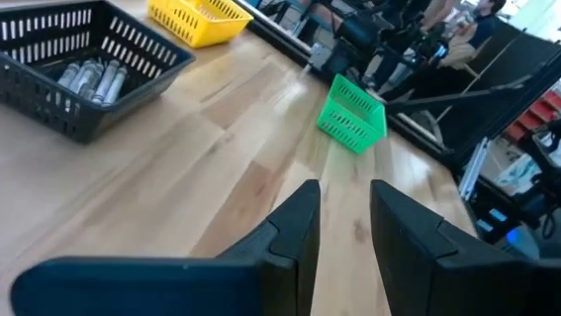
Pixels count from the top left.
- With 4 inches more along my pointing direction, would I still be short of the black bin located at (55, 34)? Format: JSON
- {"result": true}
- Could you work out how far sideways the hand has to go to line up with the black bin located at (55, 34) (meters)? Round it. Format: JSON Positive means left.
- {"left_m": 0.25}
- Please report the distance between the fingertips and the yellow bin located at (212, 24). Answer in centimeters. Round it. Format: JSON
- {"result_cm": 43}
